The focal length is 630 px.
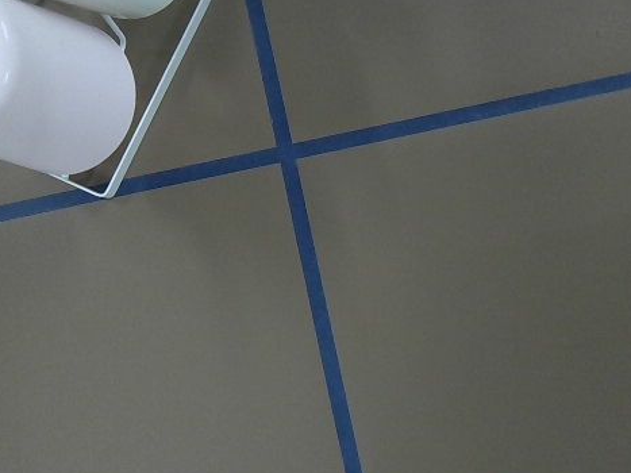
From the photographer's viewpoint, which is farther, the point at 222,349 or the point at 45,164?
the point at 222,349

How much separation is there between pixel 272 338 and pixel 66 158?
167mm

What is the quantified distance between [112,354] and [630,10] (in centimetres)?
38.4

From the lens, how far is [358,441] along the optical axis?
1.269 feet

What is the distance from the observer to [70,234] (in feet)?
1.266

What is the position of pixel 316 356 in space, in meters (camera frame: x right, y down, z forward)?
(0.001, 0.073, 0.387)

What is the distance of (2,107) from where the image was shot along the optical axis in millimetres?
229

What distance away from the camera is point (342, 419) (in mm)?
387

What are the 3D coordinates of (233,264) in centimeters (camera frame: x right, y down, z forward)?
(-5.1, 1.7, 38.6)

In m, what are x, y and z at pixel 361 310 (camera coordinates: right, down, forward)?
(0.028, 0.045, 0.387)

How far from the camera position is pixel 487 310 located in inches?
15.23

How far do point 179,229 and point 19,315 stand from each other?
11.0 centimetres

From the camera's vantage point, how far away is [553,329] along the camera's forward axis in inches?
15.23

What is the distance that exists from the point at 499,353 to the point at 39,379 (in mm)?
280

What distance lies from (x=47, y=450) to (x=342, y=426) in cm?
17.9

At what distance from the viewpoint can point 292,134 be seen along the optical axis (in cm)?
38.6

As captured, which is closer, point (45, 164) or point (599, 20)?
point (45, 164)

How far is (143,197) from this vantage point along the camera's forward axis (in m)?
0.386

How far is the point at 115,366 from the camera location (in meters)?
0.386

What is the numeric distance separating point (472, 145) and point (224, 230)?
16.1cm
